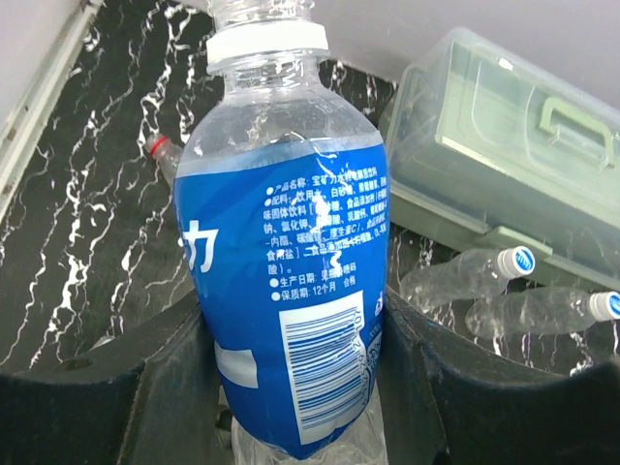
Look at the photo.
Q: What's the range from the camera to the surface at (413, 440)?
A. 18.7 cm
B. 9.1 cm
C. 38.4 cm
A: B
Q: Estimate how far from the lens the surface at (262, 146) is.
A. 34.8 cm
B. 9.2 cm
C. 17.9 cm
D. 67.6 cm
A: B
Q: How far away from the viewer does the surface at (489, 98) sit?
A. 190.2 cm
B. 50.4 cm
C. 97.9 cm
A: B
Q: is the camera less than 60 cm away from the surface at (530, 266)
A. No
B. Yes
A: B
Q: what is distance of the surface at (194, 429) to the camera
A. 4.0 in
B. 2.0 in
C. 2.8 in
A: A
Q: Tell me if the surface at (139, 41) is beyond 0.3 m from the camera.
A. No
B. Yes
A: B
